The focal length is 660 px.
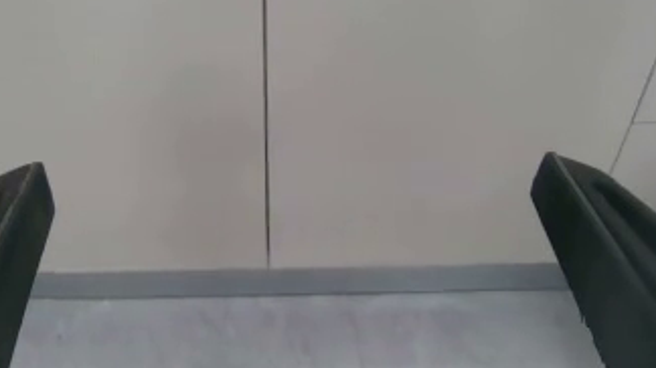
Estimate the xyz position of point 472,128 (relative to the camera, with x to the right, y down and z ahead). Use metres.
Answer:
(0.164, -0.063, 0.793)

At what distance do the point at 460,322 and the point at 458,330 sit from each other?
0.054ft

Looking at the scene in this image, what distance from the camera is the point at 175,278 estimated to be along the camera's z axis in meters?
0.962

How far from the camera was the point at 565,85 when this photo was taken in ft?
2.518

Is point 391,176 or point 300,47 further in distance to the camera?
point 391,176

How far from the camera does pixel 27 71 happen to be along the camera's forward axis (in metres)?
0.680

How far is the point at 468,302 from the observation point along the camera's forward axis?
3.387 feet

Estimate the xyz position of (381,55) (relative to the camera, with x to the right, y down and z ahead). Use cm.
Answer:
(5.4, -13.5, 72.1)

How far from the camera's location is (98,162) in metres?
0.764

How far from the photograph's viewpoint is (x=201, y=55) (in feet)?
2.282

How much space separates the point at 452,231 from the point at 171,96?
412mm

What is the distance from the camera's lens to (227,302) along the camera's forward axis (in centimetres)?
99.2

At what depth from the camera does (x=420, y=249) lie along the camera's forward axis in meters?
0.916

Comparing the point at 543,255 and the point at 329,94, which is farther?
the point at 543,255

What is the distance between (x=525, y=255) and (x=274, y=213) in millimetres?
356

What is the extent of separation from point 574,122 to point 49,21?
590mm

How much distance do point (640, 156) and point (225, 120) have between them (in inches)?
19.86

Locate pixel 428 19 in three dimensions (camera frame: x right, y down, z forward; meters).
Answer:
(0.099, -0.167, 0.700)

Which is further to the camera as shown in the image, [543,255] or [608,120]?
[543,255]

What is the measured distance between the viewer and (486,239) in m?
0.915

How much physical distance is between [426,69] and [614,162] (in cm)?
28.2
